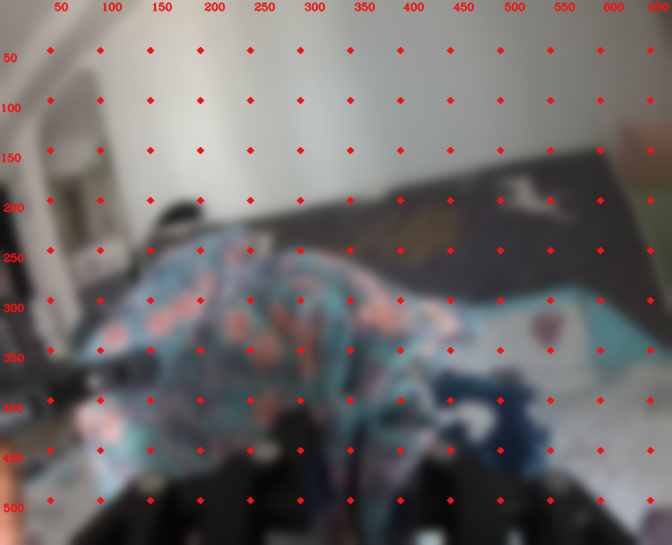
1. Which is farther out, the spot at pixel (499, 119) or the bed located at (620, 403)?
spot at pixel (499, 119)
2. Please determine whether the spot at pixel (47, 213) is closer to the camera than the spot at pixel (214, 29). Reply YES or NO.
NO
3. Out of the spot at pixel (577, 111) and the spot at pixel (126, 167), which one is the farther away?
spot at pixel (126, 167)
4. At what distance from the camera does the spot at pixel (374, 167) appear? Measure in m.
1.33
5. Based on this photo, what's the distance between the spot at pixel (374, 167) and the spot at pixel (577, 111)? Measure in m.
0.78
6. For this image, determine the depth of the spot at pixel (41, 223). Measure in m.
2.38
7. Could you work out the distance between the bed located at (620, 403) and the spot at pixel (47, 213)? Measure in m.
3.48
